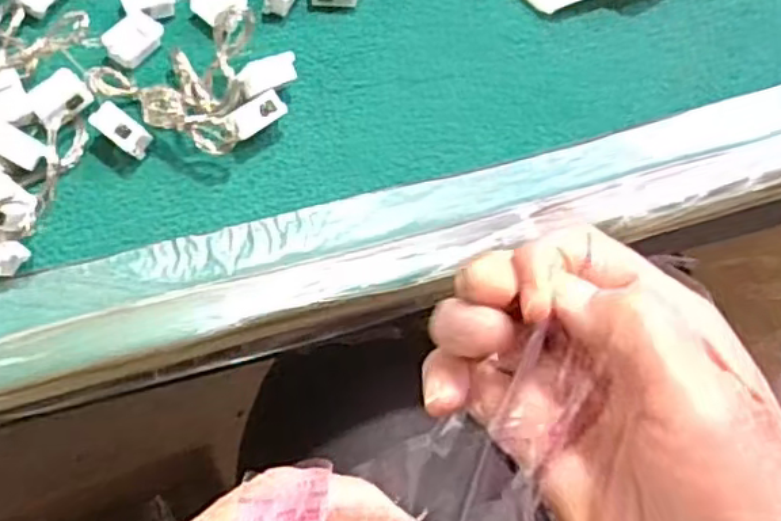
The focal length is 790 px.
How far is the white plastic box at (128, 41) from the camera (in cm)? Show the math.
Endpoints: (109, 59), (155, 19)
Physical size ≈ 3.1 cm
Apparent size = √((155 - 109)² + (59 - 19)²) = 61 px
Distance = focal length · physical size / apparent size = 790 · 3.1 / 61 = 40.1 cm
